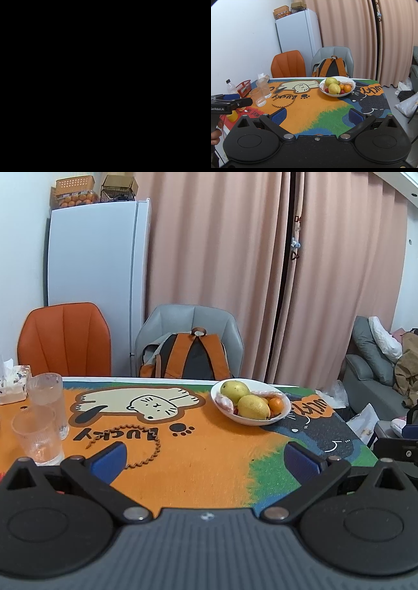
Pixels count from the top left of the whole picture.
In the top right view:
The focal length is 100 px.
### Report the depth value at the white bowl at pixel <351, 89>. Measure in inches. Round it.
I'd say 19 in.

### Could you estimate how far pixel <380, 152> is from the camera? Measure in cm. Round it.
It's 3 cm away.

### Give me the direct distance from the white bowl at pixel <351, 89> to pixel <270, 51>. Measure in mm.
Looks like 1172 mm.

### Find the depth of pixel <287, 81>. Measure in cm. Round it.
Close to 76 cm.

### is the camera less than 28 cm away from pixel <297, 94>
No

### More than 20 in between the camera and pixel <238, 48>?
Yes

